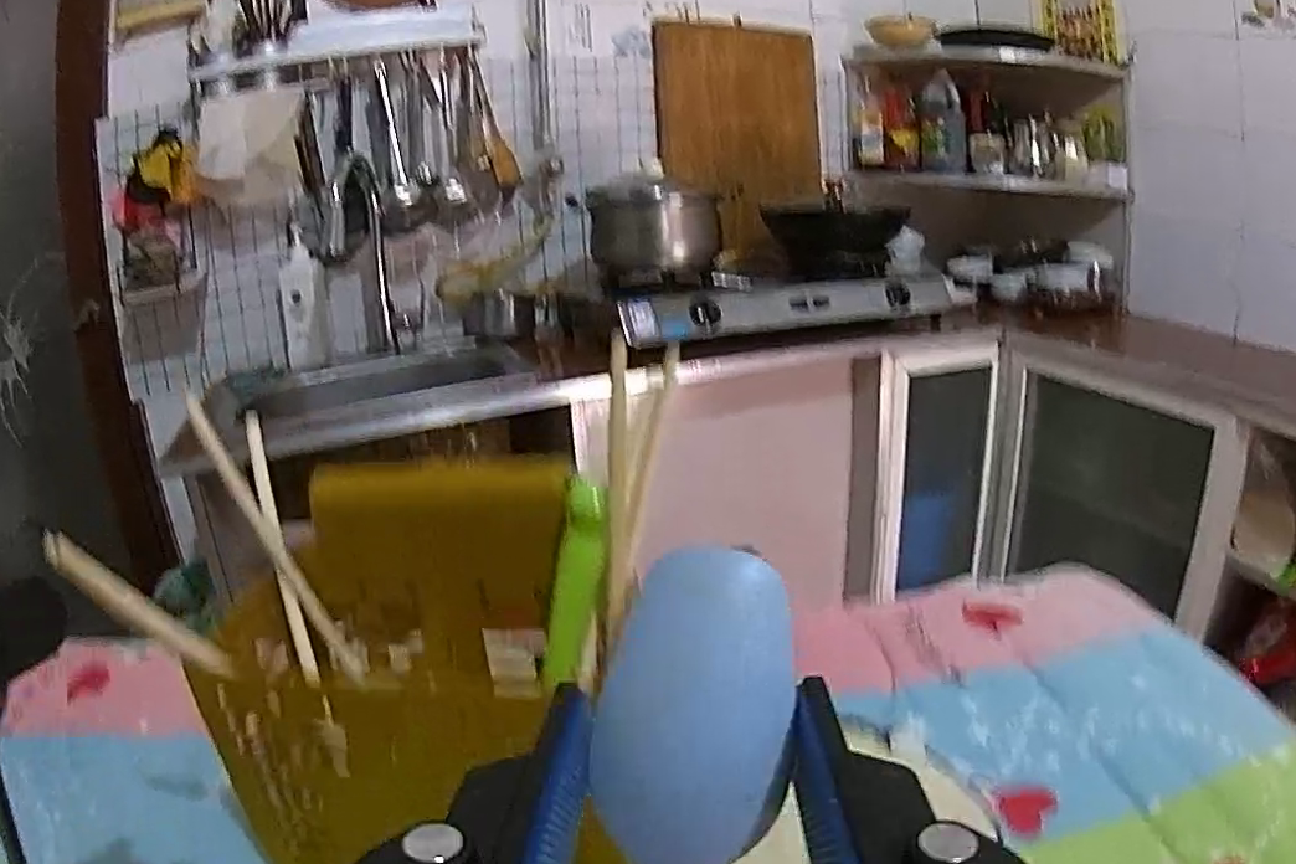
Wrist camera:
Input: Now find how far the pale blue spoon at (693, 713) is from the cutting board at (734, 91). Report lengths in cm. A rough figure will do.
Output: 180
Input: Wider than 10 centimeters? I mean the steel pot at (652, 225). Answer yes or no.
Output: Yes.
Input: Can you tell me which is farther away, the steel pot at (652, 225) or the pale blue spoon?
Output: steel pot
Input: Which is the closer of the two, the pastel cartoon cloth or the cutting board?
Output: pastel cartoon cloth
